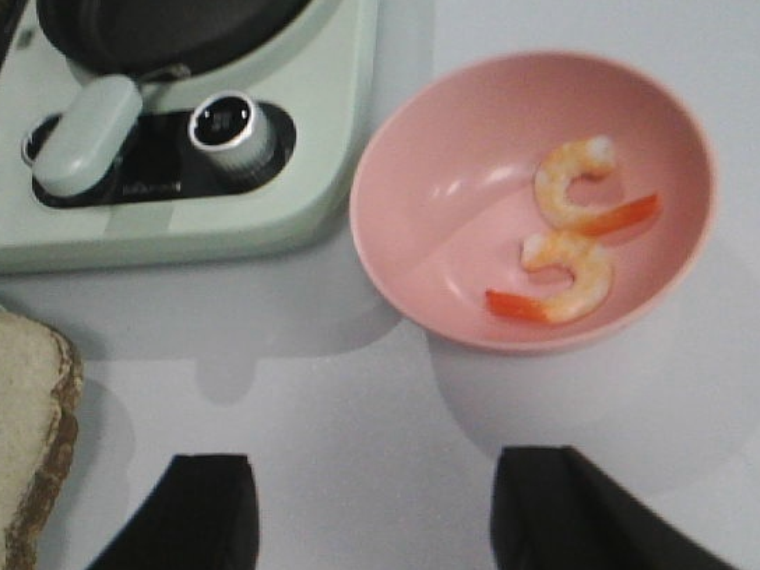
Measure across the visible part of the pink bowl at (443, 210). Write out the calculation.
True span: about 13.0 cm
Edge pixels: (351, 214), (714, 191)
Apparent span = sqrt((714 - 351)^2 + (214 - 191)^2) = 364 px
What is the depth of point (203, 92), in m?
0.320
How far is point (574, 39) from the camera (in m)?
0.349
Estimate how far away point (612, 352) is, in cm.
28.1
